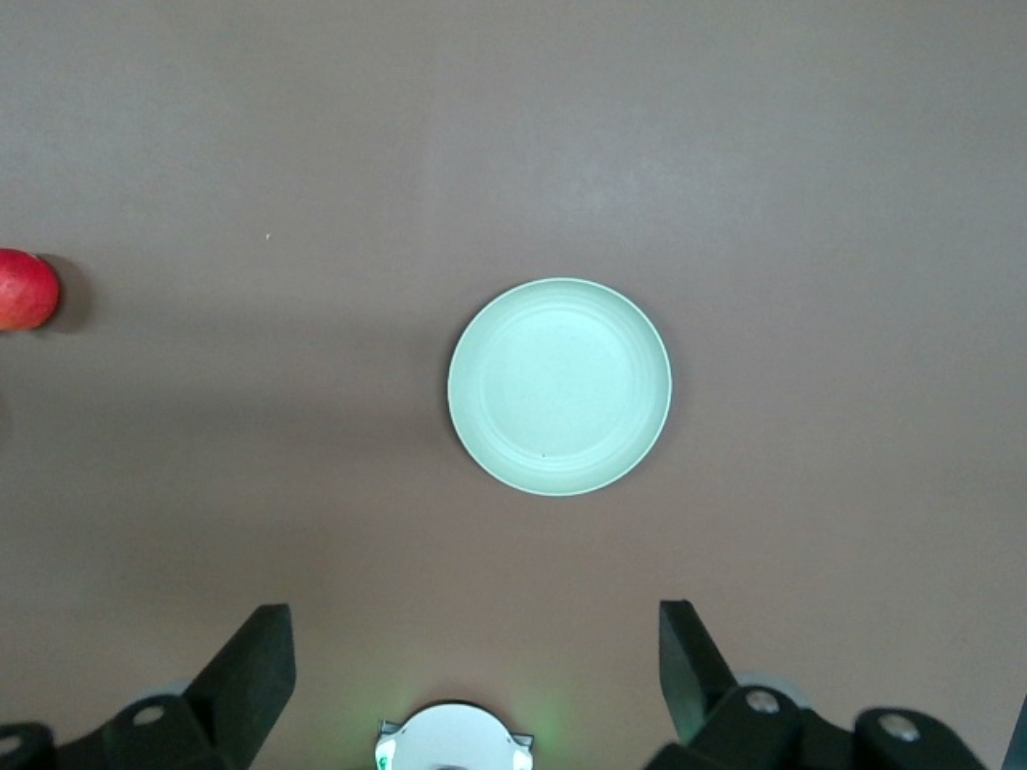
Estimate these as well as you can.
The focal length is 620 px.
width of the pale green plate near (562,368) (metres):
0.227
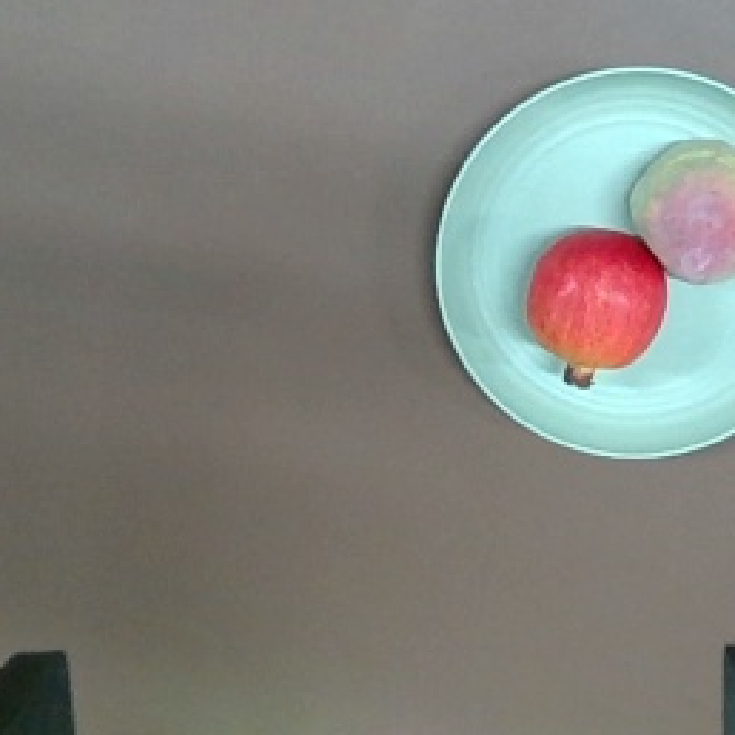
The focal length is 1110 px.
width of the pomegranate near (599,283) (metres):
0.077
